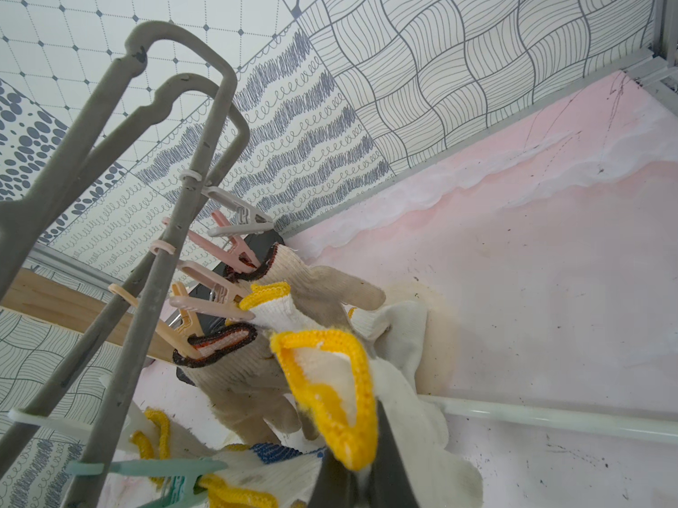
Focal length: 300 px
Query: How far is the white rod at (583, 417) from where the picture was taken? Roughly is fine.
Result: 23 centimetres
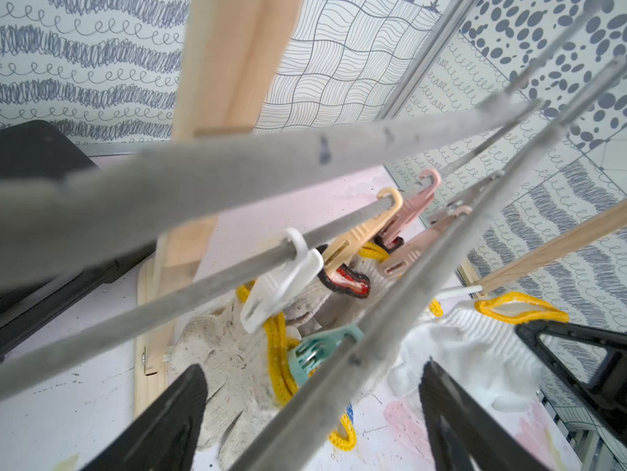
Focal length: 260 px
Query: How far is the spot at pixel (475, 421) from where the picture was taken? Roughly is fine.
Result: 7 centimetres
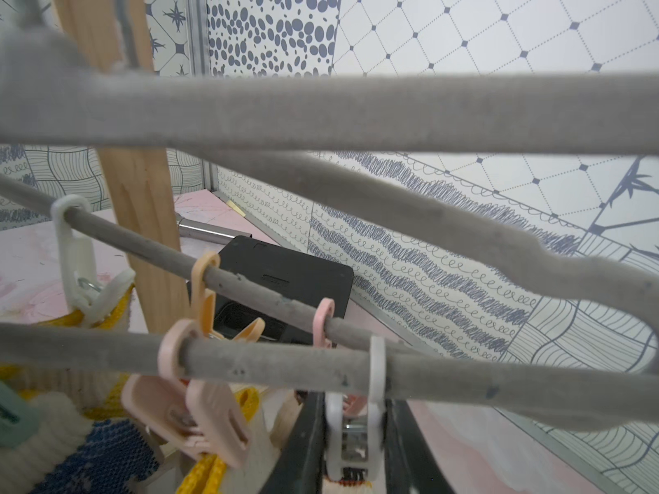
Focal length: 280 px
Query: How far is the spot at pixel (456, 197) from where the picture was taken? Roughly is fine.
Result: 38 centimetres
